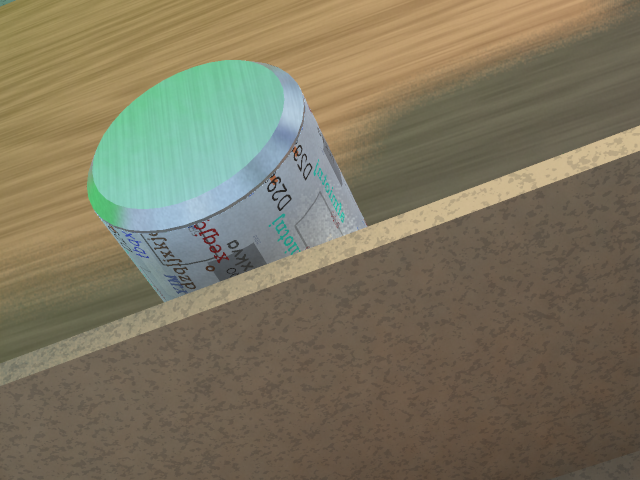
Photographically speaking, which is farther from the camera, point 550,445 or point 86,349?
point 550,445

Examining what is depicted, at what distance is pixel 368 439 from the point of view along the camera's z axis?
0.879 ft

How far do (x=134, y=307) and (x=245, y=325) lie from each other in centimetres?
19.7

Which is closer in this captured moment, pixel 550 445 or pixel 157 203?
pixel 157 203

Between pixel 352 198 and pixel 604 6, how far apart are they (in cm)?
20.3

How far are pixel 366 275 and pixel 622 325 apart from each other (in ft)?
0.235

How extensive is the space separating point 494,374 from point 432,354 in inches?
0.80

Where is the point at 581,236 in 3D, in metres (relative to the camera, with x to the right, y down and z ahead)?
(0.059, -0.001, 0.225)

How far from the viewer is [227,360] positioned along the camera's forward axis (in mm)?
237

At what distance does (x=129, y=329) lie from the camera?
229mm

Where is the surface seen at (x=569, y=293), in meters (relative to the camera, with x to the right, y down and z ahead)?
(0.060, 0.013, 0.238)

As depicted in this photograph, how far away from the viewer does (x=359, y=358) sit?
9.60 inches

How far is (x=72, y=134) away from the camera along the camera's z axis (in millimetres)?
524

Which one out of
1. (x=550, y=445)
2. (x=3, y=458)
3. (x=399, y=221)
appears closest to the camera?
(x=399, y=221)

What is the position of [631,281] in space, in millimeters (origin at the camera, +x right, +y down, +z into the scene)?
(75, 10, 238)

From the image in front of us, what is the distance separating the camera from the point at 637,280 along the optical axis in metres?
0.238

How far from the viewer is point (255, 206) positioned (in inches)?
9.97

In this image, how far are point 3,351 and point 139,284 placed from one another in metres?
0.066

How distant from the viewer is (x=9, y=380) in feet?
0.764

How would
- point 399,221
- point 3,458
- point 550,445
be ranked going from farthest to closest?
1. point 550,445
2. point 3,458
3. point 399,221

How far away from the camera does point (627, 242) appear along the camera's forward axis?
22.8 cm

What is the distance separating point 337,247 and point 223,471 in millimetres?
83

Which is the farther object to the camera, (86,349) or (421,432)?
(421,432)
